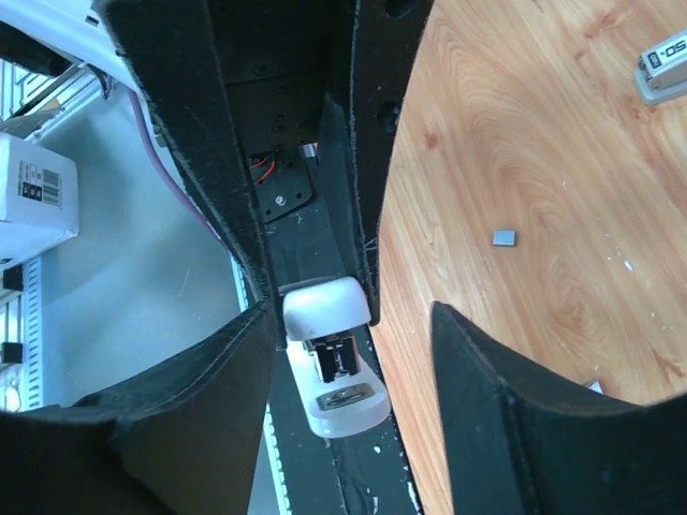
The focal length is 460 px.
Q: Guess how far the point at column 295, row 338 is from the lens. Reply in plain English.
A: The camera's distance to the point at column 295, row 338 comes out to 6.0 in.
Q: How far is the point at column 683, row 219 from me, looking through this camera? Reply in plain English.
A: The point at column 683, row 219 sits 12.7 in from the camera.
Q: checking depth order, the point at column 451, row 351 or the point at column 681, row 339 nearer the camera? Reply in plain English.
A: Comparing the point at column 451, row 351 with the point at column 681, row 339, the nearer to the camera is the point at column 451, row 351.
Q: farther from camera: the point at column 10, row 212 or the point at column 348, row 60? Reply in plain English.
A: When the point at column 10, row 212 and the point at column 348, row 60 are compared by camera distance, the farther is the point at column 10, row 212.
